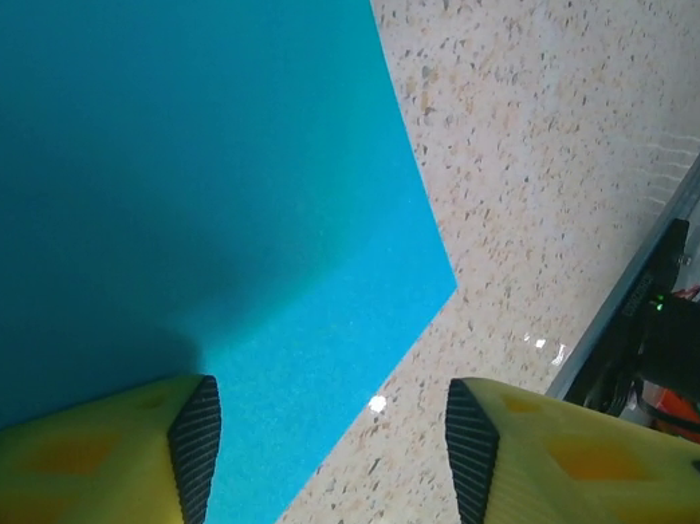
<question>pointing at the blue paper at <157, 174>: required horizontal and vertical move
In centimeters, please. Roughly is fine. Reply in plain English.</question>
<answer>Centering the claw on the blue paper means moving it 3 centimeters left and 4 centimeters up.</answer>
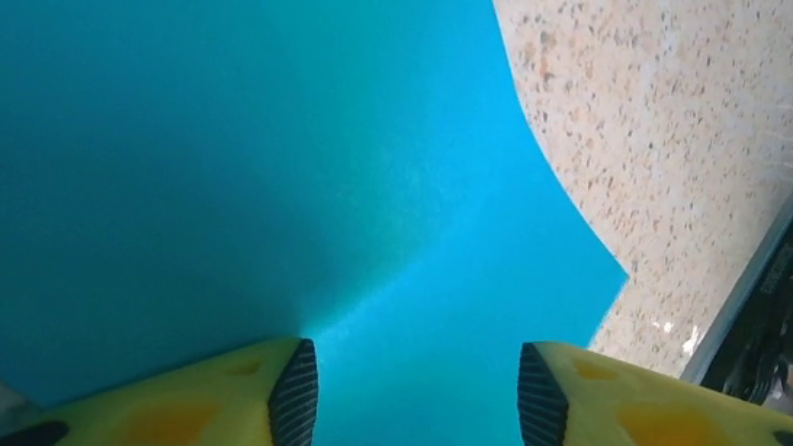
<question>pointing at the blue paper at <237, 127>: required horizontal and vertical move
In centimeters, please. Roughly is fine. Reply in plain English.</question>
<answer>Centering the claw on the blue paper means moving it 3 centimeters left and 4 centimeters up.</answer>
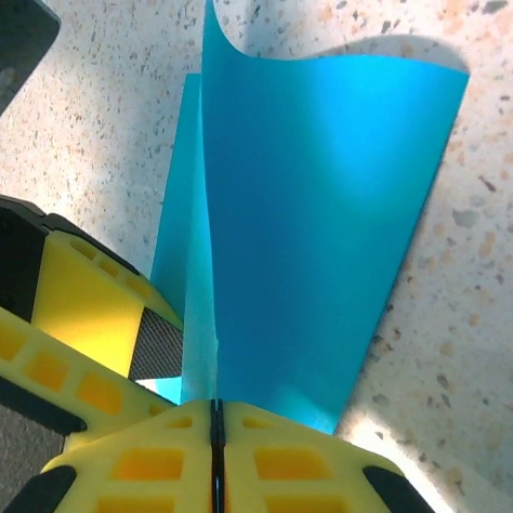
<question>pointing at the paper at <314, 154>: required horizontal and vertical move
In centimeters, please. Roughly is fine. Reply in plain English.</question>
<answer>Centering the claw on the paper at <314, 154> means moving it 2 centimeters right and 5 centimeters up.</answer>
